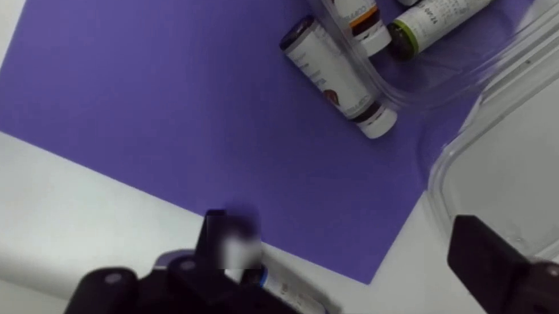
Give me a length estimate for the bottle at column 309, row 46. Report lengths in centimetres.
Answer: roughly 8.0cm
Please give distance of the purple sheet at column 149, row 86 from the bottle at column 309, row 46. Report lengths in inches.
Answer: roughly 3.6in
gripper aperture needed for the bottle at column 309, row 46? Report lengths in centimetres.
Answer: roughly 2.1cm
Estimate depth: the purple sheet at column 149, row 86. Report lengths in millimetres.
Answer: roughly 235mm
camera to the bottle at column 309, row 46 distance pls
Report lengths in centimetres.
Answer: roughly 22.1cm
